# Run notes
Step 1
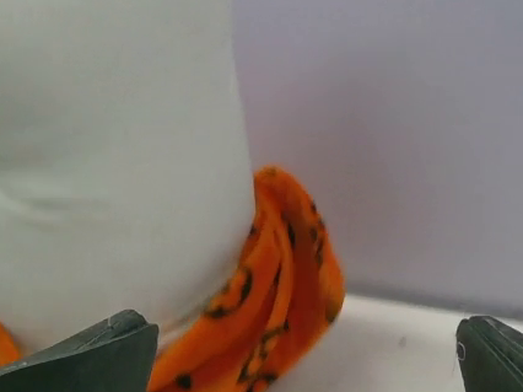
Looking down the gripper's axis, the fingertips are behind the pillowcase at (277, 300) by 9.5 inches.
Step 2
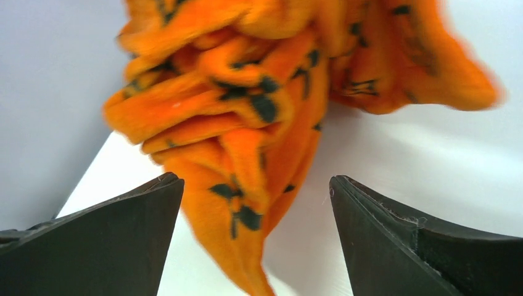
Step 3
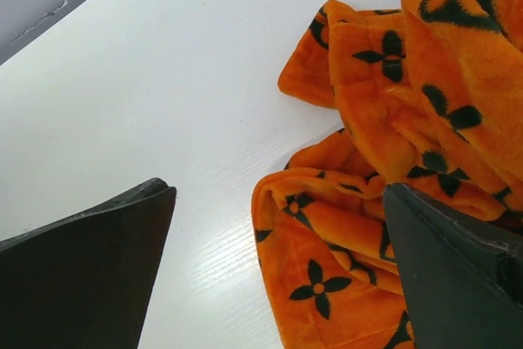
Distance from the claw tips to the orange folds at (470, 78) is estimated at 5.0 inches.
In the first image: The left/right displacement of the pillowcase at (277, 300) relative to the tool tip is 1.4 inches to the left.
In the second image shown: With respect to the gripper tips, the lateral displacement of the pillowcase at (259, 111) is 0.1 inches to the right.
